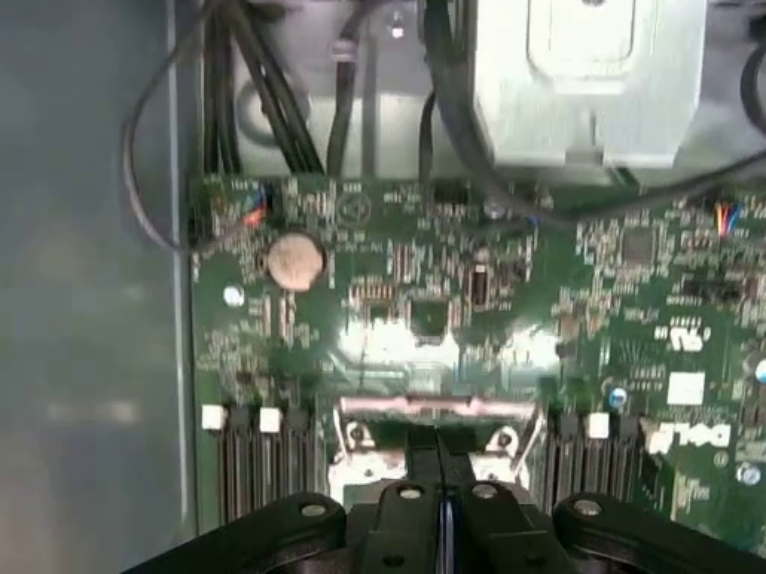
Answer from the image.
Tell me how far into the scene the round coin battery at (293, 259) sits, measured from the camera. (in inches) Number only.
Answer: 8.4
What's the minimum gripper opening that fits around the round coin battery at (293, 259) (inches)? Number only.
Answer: 0.8
